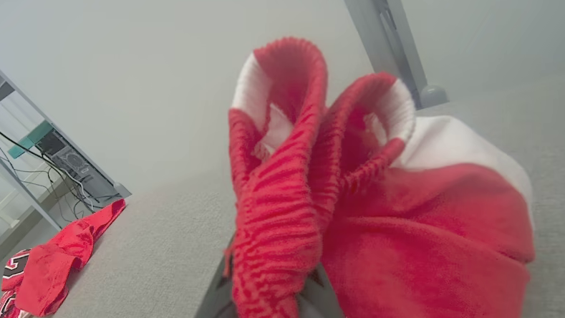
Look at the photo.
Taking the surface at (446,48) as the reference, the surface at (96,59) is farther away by 25 centimetres.
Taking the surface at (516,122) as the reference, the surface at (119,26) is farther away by 45 centimetres.
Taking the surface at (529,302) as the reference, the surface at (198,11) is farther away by 47 centimetres.
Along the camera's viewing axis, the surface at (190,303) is 27 centimetres out.
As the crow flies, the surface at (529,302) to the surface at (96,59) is 88 centimetres.
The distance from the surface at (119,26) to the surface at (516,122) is 71 centimetres.
